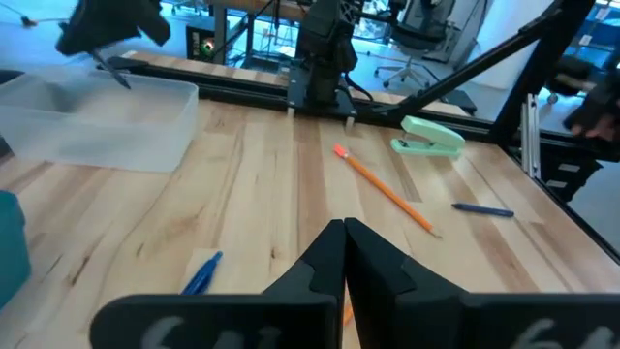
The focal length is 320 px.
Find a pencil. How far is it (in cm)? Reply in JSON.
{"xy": [339, 149], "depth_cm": 47.3}
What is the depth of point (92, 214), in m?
0.294
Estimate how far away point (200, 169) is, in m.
0.380
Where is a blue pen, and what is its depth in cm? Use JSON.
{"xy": [197, 286], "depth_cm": 24.9}
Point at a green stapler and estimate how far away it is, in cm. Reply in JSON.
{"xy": [444, 144], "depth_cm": 52.1}
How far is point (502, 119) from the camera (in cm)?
59.4
